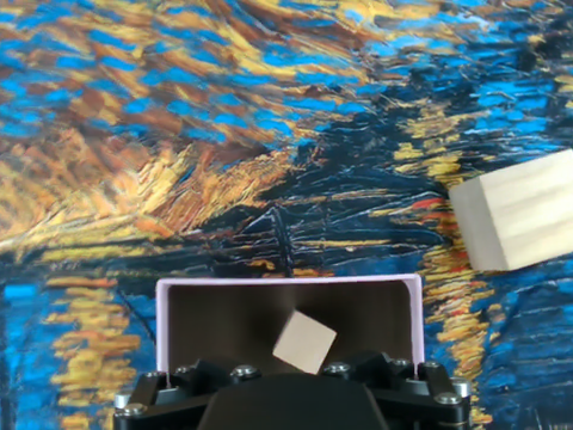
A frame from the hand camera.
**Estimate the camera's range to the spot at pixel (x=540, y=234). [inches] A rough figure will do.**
13

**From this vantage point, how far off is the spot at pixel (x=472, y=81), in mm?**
386

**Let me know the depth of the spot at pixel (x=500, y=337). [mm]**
368

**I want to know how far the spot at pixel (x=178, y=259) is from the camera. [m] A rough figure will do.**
0.37

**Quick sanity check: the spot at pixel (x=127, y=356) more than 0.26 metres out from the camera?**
yes

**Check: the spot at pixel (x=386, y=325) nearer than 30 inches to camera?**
yes

